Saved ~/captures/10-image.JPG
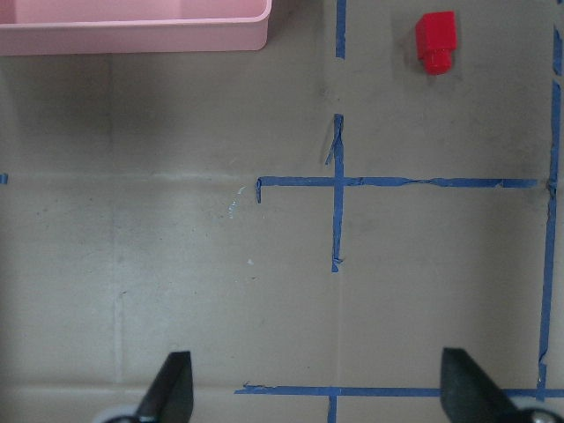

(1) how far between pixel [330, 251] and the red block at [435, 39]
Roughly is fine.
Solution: The distance separating pixel [330, 251] and the red block at [435, 39] is roughly 245 millimeters.
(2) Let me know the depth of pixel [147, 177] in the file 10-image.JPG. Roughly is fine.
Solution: From where the picture was taken, pixel [147, 177] in the file 10-image.JPG is about 454 millimeters away.
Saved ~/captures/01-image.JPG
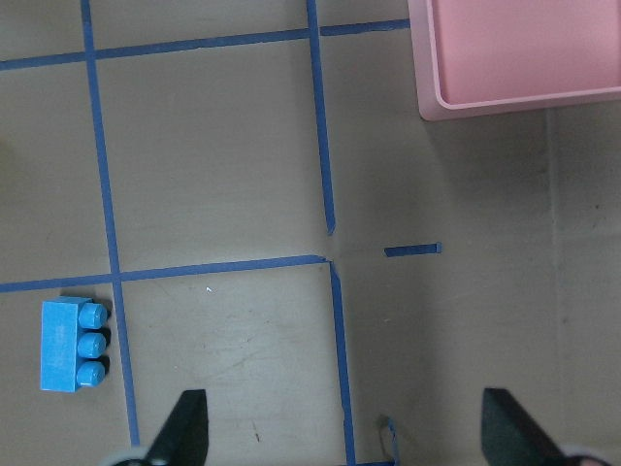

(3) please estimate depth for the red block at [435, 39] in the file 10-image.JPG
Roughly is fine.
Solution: The red block at [435, 39] in the file 10-image.JPG sits 409 millimeters from the camera.
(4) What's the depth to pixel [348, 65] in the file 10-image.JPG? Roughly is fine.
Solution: Judging by eye, pixel [348, 65] in the file 10-image.JPG is 442 millimeters from the camera.
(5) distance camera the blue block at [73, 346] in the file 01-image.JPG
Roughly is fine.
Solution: The z-distance from the camera to the blue block at [73, 346] in the file 01-image.JPG is 479 millimeters.
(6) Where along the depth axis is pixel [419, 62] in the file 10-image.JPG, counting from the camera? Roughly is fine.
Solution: The depth at pixel [419, 62] in the file 10-image.JPG is 441 millimeters.
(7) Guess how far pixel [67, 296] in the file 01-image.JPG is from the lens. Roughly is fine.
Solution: The camera is separated from pixel [67, 296] in the file 01-image.JPG by 510 millimeters.
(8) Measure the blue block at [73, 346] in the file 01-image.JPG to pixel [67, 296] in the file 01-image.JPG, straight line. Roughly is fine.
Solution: The blue block at [73, 346] in the file 01-image.JPG and pixel [67, 296] in the file 01-image.JPG are 62 millimeters apart.
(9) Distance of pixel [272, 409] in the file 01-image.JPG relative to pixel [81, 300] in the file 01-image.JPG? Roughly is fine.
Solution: As the crow flies, pixel [81, 300] in the file 01-image.JPG to pixel [272, 409] in the file 01-image.JPG is 243 millimeters.
